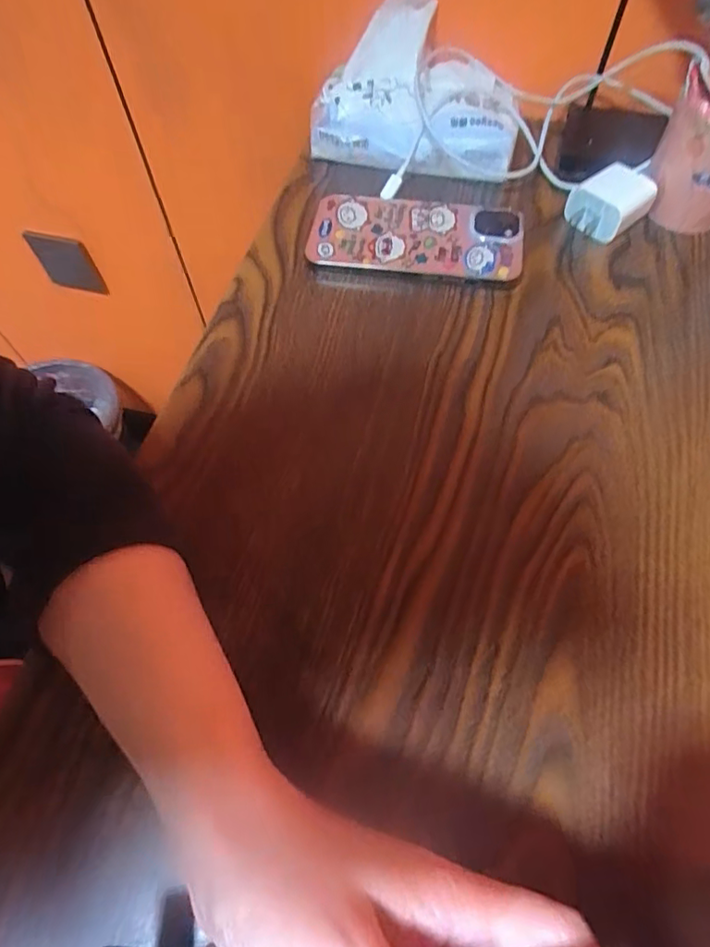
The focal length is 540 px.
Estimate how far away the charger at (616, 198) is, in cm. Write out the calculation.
Edges: (574, 229), (645, 173)
Physical size across the view ~ 6.2 cm
Size in pixels = sqrt((645 - 574)**2 + (229 - 173)**2) = 90 px
Depth = focal length * physical size / size in pixels = 540 * 6.2 / 90 = 37.2 cm
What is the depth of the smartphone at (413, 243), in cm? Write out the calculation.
Edges: (309, 229), (523, 248)
Physical size across the view ~ 14.8 cm
Size in pixels = sqrt((523 - 309)**2 + (248 - 229)**2) = 215 px
Depth = focal length * physical size / size in pixels = 540 * 14.8 / 215 = 37.2 cm
